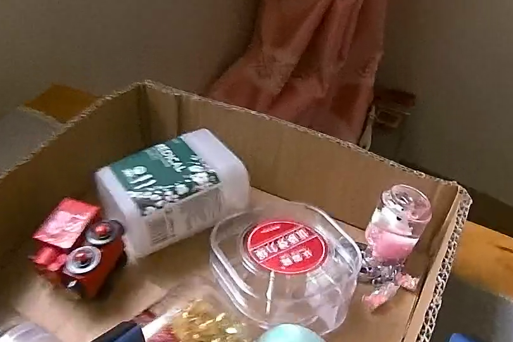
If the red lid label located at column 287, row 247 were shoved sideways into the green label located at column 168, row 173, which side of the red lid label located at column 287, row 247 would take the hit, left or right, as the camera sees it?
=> left
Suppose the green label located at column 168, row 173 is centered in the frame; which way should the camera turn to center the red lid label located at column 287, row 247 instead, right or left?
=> right
